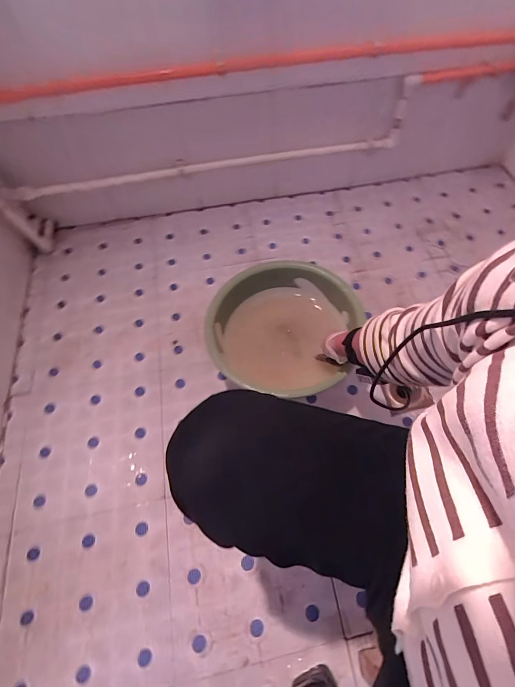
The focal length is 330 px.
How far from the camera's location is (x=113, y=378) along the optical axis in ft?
2.830

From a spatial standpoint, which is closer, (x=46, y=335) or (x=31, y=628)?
(x=31, y=628)

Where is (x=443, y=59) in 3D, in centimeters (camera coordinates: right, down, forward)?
(47.2, -70.6, 82.3)

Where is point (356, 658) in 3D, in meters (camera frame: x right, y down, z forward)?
(0.178, 0.559, 0.547)

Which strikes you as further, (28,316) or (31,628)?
(28,316)

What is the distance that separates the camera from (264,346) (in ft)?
2.795

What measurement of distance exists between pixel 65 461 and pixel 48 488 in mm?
58

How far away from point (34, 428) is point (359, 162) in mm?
1157

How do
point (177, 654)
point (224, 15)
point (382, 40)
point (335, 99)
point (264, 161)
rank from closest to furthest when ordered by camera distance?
point (177, 654) < point (224, 15) < point (382, 40) < point (335, 99) < point (264, 161)

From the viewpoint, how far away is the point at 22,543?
69.5 centimetres

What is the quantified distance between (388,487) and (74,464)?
0.703 metres

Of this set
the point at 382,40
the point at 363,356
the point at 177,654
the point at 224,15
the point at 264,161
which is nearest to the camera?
the point at 363,356

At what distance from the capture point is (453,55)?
32.34 inches

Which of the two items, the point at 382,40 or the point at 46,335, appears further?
the point at 46,335

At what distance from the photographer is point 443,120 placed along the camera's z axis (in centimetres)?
97.8

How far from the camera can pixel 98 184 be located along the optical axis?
3.212ft

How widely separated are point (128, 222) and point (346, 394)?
2.876ft

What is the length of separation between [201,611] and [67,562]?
277mm

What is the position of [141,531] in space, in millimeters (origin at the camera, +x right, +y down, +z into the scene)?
(-229, 383, 682)

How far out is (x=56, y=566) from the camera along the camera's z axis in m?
0.667

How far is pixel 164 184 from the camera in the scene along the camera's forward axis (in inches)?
40.42

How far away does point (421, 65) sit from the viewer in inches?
32.50

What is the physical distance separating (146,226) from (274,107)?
517mm
